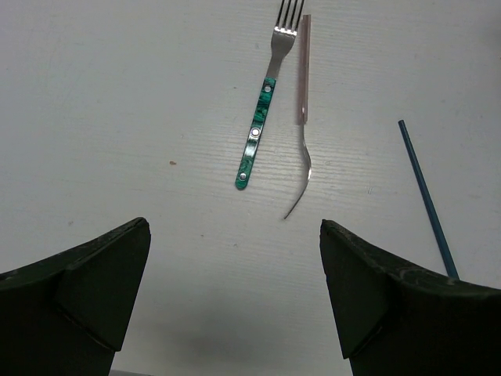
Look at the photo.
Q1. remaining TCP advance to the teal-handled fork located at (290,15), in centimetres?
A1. I'd say 27.0 cm.

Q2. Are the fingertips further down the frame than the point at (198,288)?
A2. No.

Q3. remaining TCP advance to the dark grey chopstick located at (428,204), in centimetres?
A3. I'd say 9.8 cm.

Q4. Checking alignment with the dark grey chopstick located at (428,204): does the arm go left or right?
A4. That's right.

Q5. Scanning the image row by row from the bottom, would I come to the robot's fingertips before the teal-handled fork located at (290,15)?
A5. Yes.

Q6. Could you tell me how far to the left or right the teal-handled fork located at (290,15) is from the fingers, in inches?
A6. It comes to 2.0 in right.

